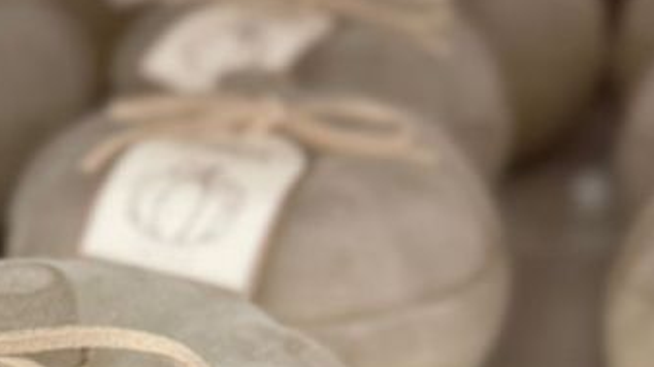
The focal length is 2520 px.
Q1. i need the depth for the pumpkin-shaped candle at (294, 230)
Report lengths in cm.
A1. 46.2

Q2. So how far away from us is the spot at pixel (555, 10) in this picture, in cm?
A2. 64.0

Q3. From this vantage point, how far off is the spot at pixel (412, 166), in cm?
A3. 48.5

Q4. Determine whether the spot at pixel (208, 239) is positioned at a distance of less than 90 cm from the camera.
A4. Yes.

